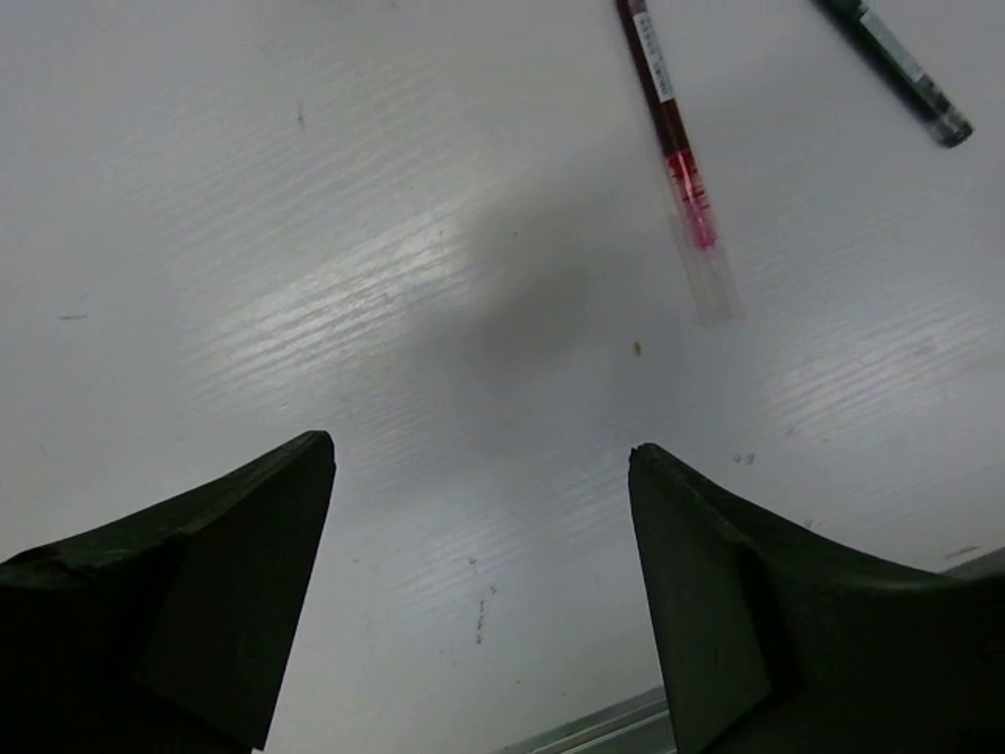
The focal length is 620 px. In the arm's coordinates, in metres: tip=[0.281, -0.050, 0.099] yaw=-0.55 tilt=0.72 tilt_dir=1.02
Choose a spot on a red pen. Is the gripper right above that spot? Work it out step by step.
Red pen: at (707, 263)
Going straight down, the gripper lands at: (487, 386)
Error right in the picture ≈ 0.083 m
Error up in the picture ≈ 0.048 m
Picture right, in the arm's axes = (cos(yaw), sin(yaw)) = (cos(-0.55), sin(-0.55)) = (0.853, -0.523)
Picture up, in the arm's axes = (-sin(yaw), cos(yaw)) = (0.523, 0.853)
Move = error right · picture right + error up · picture up = 0.083 · (0.853, -0.523) + 0.048 · (0.523, 0.853) = (0.096, -0.002) m
New position = tip + move = (0.281, -0.050) + (0.096, -0.002) = (0.377, -0.052) m
Length of the move = √(0.096² + (-0.002)²) = 0.096 m
Lined up (within 0.02 m)? 0.096 ≥ 0.02, so no
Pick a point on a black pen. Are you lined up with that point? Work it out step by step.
Black pen: at (870, 35)
Going straight down, the gripper lands at: (487, 386)
Error right in the picture ≈ 0.132 m
Error up in the picture ≈ 0.125 m
Picture right, in the arm's axes = (cos(yaw), sin(yaw)) = (cos(-0.55), sin(-0.55)) = (0.853, -0.523)
Picture up, in the arm's axes = (-sin(yaw), cos(yaw)) = (0.523, 0.853)
Move = error right · picture right + error up · picture up = 0.132 · (0.853, -0.523) + 0.125 · (0.523, 0.853) = (0.178, 0.038) m
New position = tip + move = (0.281, -0.050) + (0.178, 0.038) = (0.459, -0.012) m
Length of the move = √(0.178² + 0.038²) = 0.182 m
Lined up (within 0.02 m)? 0.182 ≥ 0.02, so no
